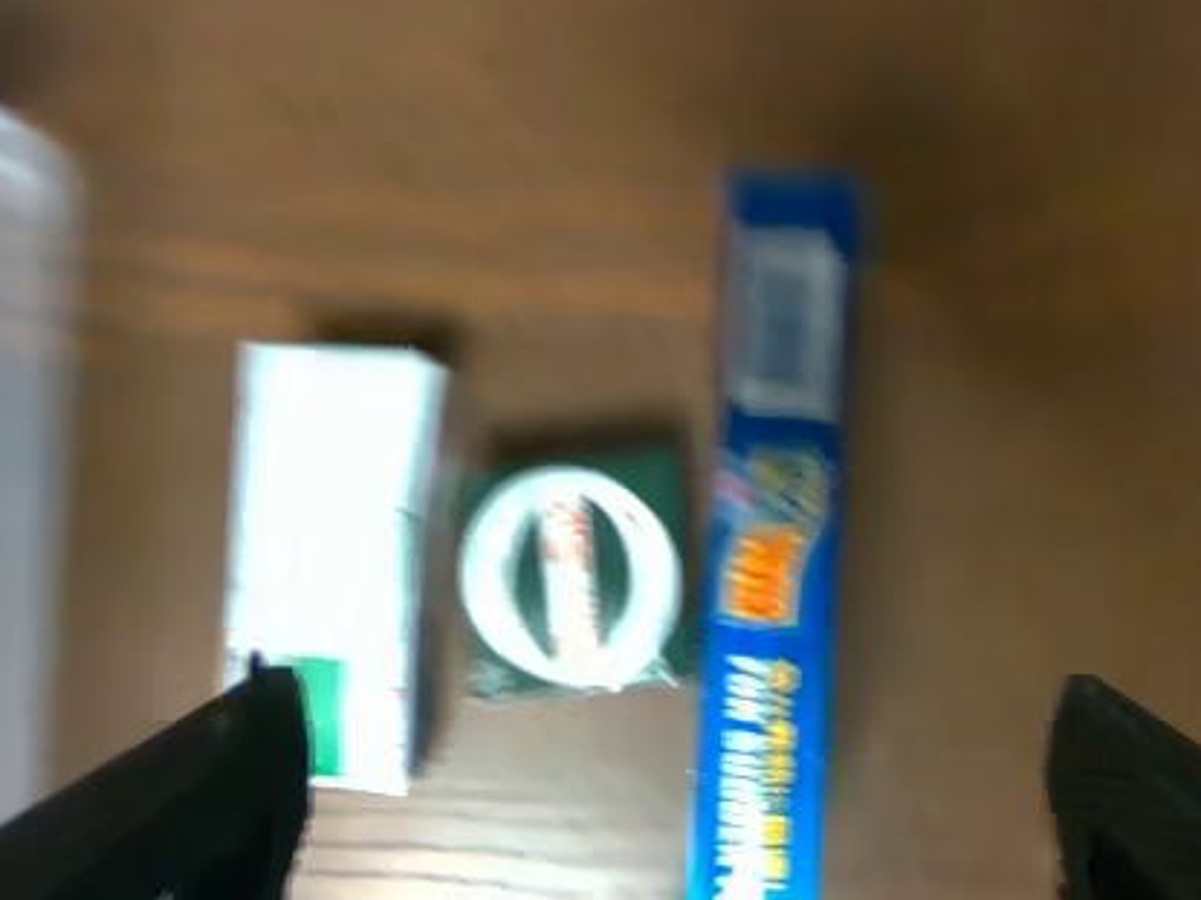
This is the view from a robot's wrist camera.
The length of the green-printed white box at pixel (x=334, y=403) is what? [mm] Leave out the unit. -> 118
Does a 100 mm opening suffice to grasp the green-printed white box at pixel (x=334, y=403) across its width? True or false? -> true
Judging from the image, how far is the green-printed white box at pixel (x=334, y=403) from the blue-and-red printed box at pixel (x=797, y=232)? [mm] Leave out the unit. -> 145
